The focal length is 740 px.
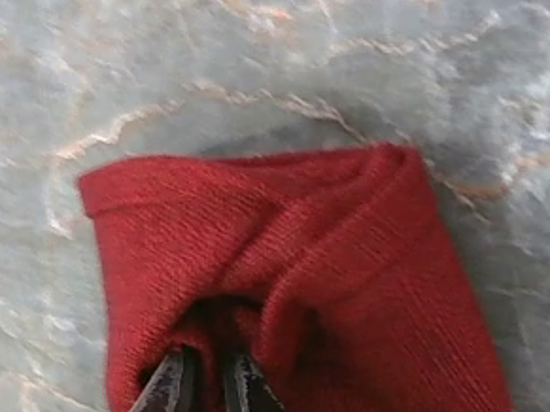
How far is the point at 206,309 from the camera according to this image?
138 mm

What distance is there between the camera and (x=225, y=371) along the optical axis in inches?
5.20

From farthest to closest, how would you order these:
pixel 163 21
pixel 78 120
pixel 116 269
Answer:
pixel 78 120 > pixel 163 21 > pixel 116 269

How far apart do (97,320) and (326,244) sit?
118mm

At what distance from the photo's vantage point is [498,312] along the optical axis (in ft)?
0.428

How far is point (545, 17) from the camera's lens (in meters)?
0.115

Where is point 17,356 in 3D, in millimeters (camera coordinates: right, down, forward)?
(-94, 55, 260)

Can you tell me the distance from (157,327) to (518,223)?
0.065m

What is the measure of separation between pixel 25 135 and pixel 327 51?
4.59 inches

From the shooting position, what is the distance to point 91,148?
200 millimetres

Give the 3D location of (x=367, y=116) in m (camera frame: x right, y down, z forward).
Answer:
(0.017, -0.016, 0.139)

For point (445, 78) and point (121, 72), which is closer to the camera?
point (445, 78)

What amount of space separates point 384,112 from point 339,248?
0.097 ft

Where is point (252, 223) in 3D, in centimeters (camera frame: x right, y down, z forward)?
(-0.4, 0.3, 13.0)

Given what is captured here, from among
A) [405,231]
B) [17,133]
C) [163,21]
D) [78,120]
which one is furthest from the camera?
[17,133]

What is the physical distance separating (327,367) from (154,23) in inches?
3.52

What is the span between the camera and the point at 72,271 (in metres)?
0.221

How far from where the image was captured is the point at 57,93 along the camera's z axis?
20.5 cm

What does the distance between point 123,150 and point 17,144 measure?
0.175ft

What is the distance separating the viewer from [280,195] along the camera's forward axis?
12.9cm

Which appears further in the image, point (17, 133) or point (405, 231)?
point (17, 133)

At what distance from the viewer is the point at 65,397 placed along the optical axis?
0.244m

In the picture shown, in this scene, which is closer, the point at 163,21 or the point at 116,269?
the point at 116,269
